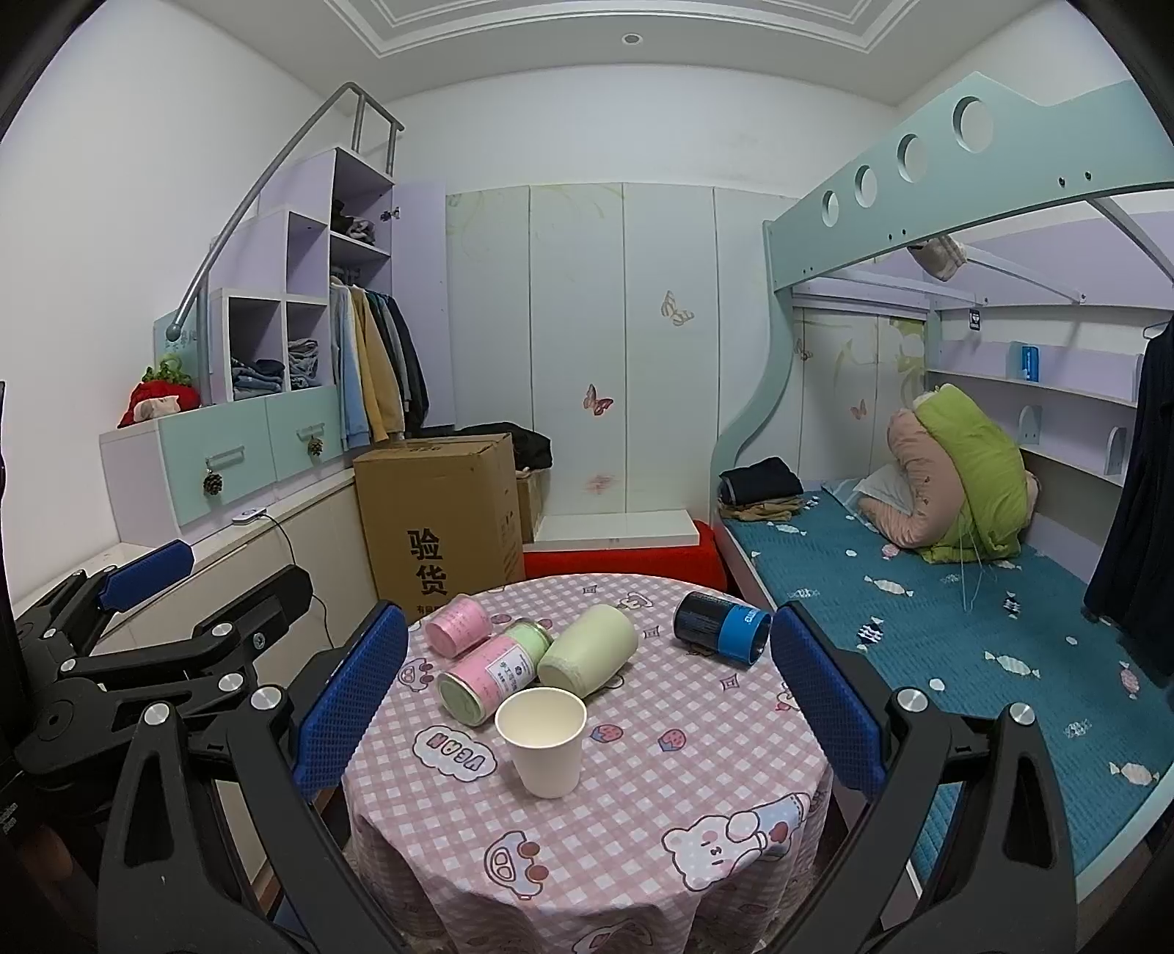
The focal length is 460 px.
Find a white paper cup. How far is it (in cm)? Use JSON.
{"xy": [540, 723], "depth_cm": 35.5}
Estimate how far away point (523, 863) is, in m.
0.261
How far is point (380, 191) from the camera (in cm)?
161.0
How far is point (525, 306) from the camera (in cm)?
183.5
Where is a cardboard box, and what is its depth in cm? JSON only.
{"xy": [532, 481], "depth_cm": 178.7}
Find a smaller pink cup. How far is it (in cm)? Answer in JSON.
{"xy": [462, 624], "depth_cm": 55.1}
